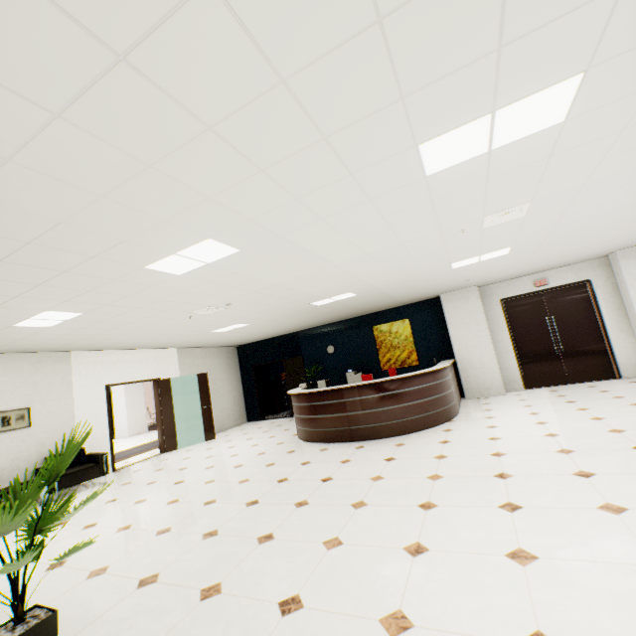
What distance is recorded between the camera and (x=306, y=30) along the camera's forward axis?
4.50 ft

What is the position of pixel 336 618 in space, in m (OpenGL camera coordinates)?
(0.12, -1.92, -2.03)

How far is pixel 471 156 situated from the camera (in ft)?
8.36

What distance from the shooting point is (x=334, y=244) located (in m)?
3.90

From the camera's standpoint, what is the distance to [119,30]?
125 cm

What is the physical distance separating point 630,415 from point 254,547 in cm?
574

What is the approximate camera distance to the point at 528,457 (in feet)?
13.1

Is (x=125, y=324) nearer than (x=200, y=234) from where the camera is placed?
No

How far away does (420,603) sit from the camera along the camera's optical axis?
79.7 inches

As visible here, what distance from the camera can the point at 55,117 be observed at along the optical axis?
1.56 m

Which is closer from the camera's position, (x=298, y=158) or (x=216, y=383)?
(x=298, y=158)

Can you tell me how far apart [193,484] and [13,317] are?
12.2 feet

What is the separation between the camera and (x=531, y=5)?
1.44 meters

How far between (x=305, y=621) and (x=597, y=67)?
3.85 meters

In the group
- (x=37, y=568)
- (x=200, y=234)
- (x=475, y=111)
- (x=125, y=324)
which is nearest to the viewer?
(x=475, y=111)

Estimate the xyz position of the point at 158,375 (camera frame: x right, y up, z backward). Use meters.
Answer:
(-4.73, -1.69, -9.43)

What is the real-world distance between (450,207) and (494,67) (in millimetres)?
1763

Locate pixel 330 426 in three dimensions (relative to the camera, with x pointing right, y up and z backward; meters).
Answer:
(0.26, -2.27, -6.63)

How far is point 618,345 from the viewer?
775 centimetres

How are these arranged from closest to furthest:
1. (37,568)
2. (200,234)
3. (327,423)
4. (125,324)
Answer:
(200,234) < (37,568) < (125,324) < (327,423)

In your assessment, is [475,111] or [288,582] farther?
[288,582]

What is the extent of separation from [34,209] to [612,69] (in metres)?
3.82

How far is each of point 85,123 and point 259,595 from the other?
3.25m
